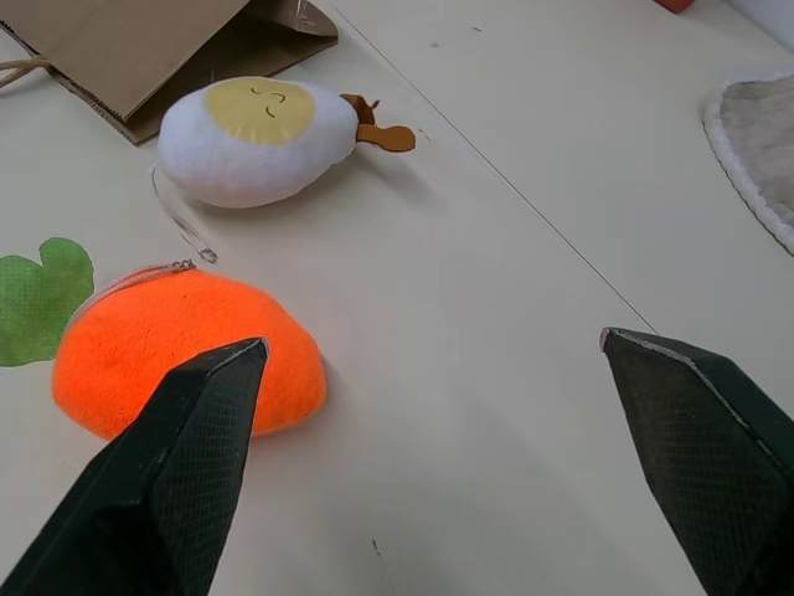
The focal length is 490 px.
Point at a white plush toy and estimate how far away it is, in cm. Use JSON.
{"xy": [246, 142], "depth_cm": 21.0}
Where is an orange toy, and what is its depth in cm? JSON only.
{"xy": [147, 328], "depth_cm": 15.5}
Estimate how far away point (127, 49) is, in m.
0.255
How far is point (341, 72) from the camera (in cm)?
31.9
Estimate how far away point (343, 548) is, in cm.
18.1
